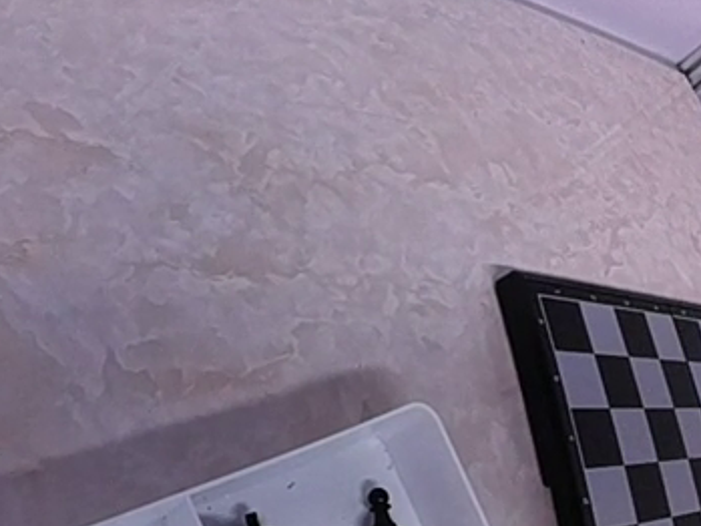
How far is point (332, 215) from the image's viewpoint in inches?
13.59

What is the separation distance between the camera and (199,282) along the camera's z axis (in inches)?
11.42

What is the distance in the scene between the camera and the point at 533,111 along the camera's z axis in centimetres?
49.7

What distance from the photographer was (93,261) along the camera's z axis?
270 millimetres

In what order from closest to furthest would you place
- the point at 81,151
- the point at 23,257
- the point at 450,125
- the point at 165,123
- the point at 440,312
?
the point at 23,257 → the point at 81,151 → the point at 165,123 → the point at 440,312 → the point at 450,125

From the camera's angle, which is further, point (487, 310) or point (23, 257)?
point (487, 310)

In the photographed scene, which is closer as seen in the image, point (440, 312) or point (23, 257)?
point (23, 257)

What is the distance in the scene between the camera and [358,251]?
34.2 centimetres

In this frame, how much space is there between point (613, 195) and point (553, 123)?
0.225 feet

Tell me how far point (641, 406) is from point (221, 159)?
10.24 inches

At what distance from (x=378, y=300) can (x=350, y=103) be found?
0.412ft

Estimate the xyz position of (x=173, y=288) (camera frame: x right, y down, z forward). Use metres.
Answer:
(-0.072, 0.010, 0.283)

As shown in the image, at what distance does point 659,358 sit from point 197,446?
286mm

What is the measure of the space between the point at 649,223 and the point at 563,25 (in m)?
0.215

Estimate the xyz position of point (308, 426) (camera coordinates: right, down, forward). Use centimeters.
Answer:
(-1.7, 6.6, 28.1)

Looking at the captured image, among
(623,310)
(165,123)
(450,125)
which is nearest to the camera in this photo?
(165,123)

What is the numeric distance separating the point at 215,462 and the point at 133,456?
32 millimetres

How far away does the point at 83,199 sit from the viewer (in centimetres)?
28.1

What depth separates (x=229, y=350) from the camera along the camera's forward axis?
0.922 ft

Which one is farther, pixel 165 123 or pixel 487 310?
pixel 487 310

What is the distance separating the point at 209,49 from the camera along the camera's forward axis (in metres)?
0.363

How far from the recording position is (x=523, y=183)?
442 mm

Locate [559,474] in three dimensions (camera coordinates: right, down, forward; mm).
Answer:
(101, 100, 321)
